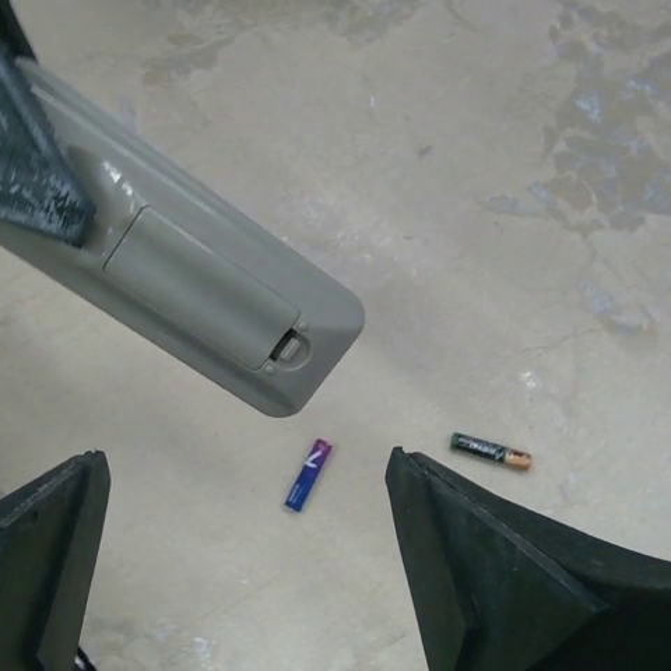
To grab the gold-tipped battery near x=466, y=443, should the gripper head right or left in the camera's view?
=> Right
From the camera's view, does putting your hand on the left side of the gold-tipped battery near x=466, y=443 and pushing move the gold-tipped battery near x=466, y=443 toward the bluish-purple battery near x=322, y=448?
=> No
